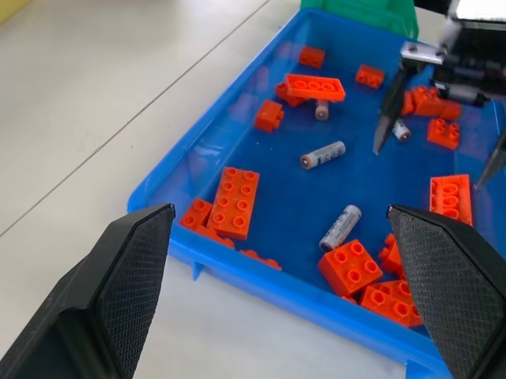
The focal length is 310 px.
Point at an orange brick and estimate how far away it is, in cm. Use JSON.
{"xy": [353, 266], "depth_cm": 20.8}
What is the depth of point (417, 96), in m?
0.345
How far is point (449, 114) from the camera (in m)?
0.345
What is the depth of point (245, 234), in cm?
22.3
